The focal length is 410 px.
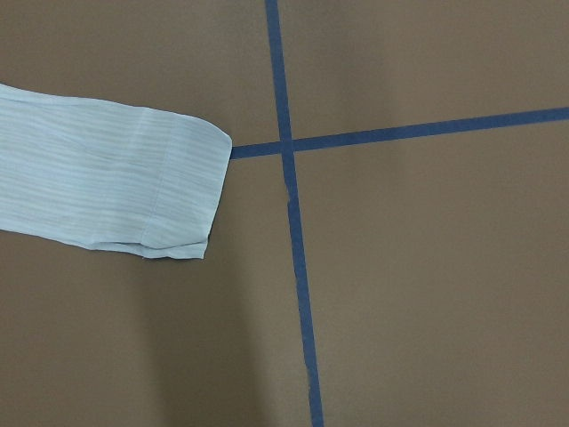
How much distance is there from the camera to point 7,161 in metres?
0.339

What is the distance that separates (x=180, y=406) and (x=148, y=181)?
190 mm

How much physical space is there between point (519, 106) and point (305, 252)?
209 mm

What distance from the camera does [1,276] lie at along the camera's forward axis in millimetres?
348

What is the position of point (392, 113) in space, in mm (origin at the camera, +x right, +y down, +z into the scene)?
(87, -80, 333)

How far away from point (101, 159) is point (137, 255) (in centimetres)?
8.5

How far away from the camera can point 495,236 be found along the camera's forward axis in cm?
33.5

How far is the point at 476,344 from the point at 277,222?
0.629ft

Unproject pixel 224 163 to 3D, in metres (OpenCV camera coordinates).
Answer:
(-0.050, -0.040, 0.336)

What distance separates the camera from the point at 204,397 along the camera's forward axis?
1.131ft

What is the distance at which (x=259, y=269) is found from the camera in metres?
0.342

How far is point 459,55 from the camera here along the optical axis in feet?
1.083

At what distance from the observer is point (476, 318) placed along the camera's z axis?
33.8cm

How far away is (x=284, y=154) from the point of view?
0.337 metres

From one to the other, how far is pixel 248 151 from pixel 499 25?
0.225 m

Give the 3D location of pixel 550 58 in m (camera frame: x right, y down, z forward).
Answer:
(0.213, -0.124, 0.329)

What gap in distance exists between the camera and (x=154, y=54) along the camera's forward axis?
0.337 metres

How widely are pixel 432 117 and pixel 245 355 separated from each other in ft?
0.815
